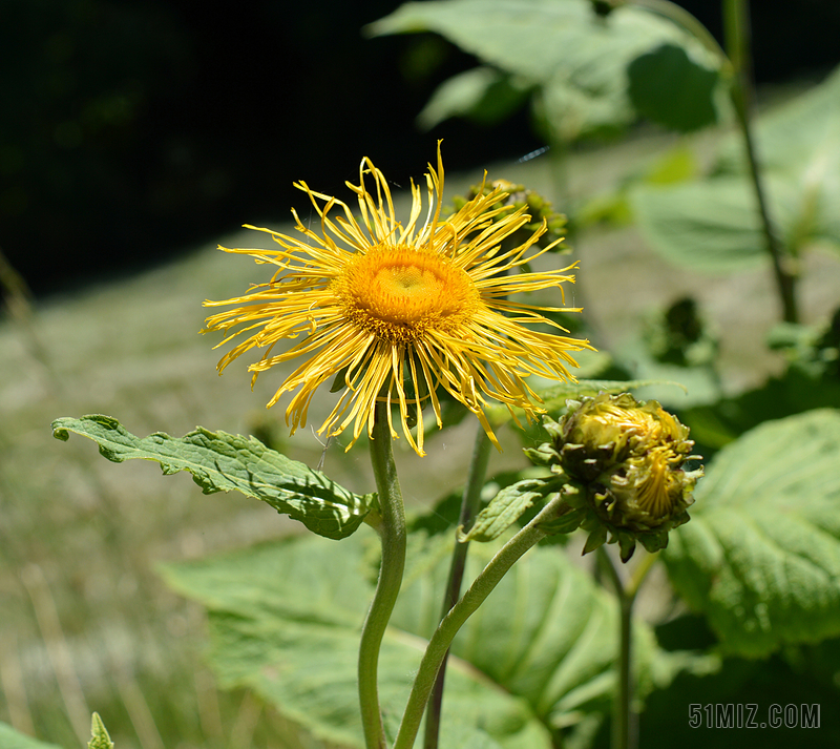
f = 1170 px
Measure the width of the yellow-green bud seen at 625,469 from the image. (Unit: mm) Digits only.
28

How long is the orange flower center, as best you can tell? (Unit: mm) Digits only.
28

